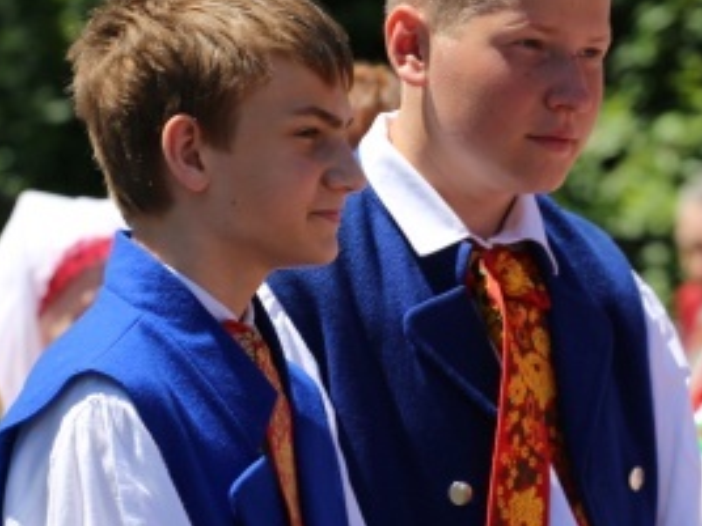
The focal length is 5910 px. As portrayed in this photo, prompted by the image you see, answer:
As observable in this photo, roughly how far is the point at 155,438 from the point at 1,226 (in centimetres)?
933

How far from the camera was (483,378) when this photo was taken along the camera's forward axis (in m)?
7.00

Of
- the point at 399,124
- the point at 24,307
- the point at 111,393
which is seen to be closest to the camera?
the point at 111,393

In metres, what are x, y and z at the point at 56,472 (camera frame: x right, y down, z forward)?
(-0.30, 0.21, 6.00)

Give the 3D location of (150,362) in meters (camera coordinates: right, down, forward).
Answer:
(-0.21, 0.10, 6.12)

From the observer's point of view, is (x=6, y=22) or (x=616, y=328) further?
(x=6, y=22)

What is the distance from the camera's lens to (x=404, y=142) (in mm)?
7231

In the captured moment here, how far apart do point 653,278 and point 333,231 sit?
10339 mm

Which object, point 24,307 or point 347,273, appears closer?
point 347,273

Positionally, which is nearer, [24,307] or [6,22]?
[24,307]

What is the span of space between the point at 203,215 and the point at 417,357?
645 mm

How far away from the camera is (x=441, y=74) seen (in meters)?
7.07

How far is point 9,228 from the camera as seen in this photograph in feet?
39.3

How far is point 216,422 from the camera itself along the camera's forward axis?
6.15m

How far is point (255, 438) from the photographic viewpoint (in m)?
6.20

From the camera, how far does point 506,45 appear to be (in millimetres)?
6971

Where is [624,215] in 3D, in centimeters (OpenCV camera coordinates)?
(81, -14, 1749)

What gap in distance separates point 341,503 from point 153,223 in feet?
1.21

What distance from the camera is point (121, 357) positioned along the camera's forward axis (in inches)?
240

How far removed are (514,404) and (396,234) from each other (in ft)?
0.90

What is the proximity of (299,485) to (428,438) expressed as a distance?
605mm

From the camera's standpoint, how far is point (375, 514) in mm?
6869

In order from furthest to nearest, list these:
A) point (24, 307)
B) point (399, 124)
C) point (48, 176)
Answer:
point (48, 176) → point (24, 307) → point (399, 124)
